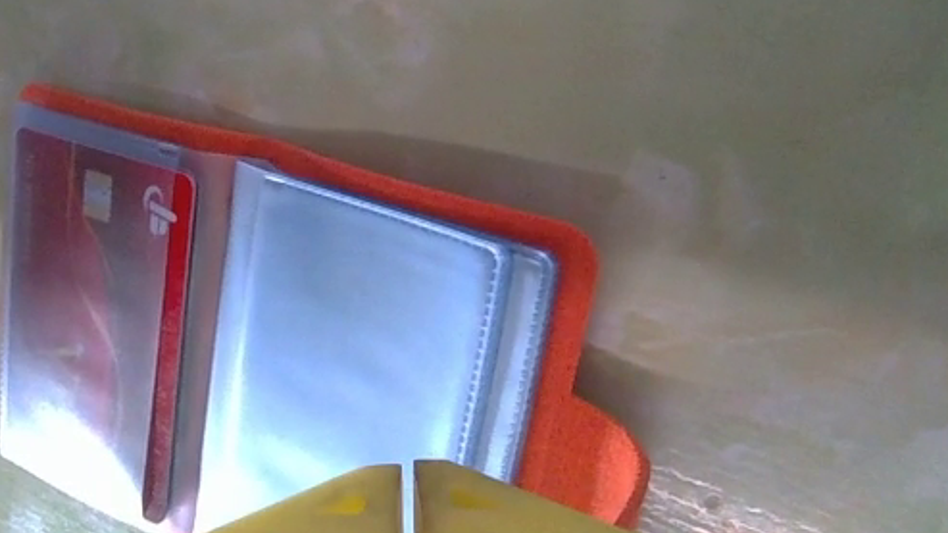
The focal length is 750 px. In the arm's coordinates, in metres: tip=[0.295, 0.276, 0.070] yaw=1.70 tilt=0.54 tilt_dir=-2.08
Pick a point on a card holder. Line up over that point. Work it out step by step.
Card holder: pixel (249, 318)
Where the gripper would land: (514, 381)
Offset right in the picture ≈ -0.057 m
Offset up in the picture ≈ 0.005 m
Picture right, in the arm's axes = (cos(yaw), sin(yaw)) = (cos(1.70), sin(1.70)) = (-0.129, 0.992)
Picture up, in the arm's axes = (-sin(yaw), cos(yaw)) = (-0.992, -0.129)
Move = offset right × picture right + offset up × picture up = -0.057 × (-0.129, 0.992) + 0.005 × (-0.992, -0.129) = (0.002, -0.057) m
Goal = tip + move = (0.295, 0.276) + (0.002, -0.057) = (0.297, 0.219) m
Length of the move = √(0.002² + (-0.057)²) = 0.057 m
Lined up before moving (within 0.02 m)? 0.057 ≥ 0.02, so no
